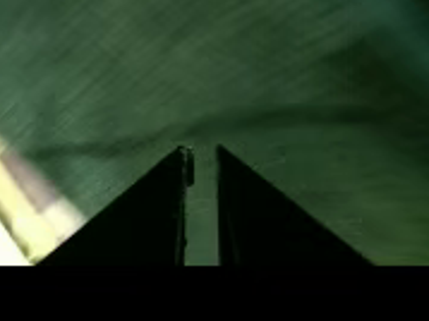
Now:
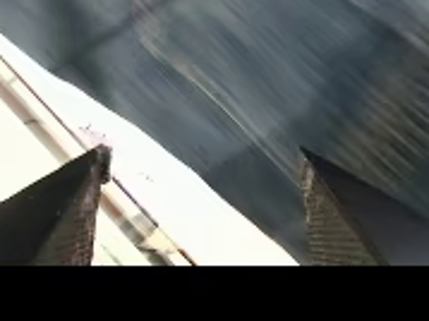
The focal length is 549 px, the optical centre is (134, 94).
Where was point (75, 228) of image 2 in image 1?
on the gripper
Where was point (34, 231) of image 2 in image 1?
on the gripper
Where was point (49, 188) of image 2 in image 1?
on the gripper
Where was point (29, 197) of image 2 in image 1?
on the gripper
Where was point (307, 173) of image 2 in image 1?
on the gripper
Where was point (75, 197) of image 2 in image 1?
on the gripper
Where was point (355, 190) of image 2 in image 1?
on the gripper
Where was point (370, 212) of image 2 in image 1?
on the gripper
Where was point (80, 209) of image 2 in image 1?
on the gripper
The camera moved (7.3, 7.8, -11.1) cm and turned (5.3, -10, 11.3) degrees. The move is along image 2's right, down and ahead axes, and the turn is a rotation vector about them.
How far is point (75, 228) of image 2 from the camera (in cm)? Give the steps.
Match in image 1: it moves with the camera, so can't triangulate
Estimated depth ≈ 13.7 cm
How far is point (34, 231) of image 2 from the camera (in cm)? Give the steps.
Match in image 1: it moves with the camera, so can't triangulate
Estimated depth ≈ 11.2 cm
